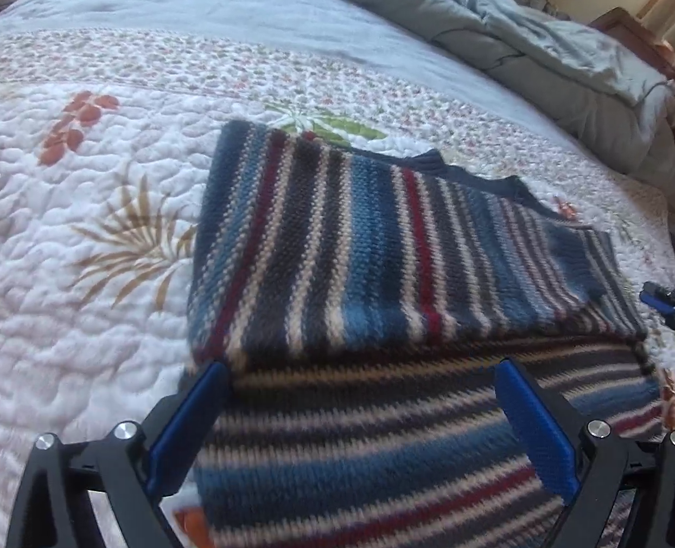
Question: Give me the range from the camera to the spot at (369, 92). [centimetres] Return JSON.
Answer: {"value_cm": 39.4}

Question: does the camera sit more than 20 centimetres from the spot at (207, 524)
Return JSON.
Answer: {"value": false}

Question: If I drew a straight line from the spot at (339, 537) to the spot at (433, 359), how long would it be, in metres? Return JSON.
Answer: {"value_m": 0.122}

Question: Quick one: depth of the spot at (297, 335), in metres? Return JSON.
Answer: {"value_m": 0.166}

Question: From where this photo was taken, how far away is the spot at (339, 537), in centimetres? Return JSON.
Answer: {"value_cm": 13.2}

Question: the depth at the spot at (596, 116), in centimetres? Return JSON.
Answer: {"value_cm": 57.7}

